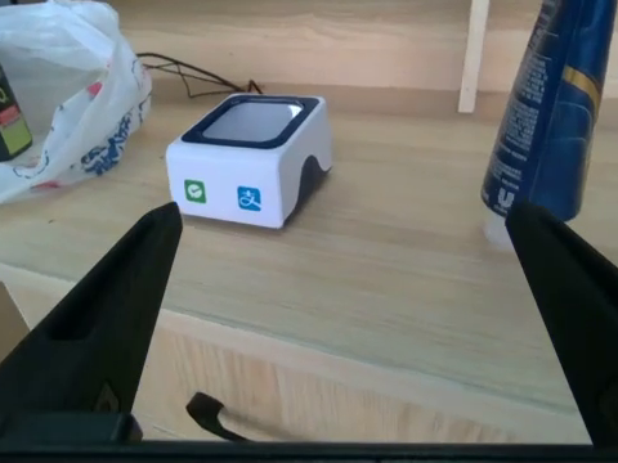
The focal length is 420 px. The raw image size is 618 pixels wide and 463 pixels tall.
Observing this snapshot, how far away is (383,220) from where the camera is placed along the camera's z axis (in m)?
0.306

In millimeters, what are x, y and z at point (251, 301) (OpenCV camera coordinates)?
(-34, 42, 250)

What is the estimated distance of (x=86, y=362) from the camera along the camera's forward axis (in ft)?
0.238

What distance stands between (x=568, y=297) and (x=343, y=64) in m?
0.595

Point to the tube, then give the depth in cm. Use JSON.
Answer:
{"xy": [546, 116], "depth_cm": 20.8}

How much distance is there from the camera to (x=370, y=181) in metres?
0.360

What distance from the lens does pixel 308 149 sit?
0.324 metres

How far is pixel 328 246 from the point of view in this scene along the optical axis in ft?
0.935

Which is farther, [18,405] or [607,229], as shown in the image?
[607,229]

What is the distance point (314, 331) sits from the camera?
22.6cm

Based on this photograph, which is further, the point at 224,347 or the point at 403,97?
the point at 403,97

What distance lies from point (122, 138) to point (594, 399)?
47.1 centimetres

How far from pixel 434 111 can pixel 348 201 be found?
23.7 cm

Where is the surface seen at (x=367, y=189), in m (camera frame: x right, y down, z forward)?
(0.048, -0.035, 0.349)

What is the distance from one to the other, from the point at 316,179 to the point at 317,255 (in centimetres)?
9.1

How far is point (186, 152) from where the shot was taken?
30.4 centimetres

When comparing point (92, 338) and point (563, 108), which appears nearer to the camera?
point (92, 338)

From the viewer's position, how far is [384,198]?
0.334 m

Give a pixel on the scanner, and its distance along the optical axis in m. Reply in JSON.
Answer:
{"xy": [249, 157], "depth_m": 0.287}
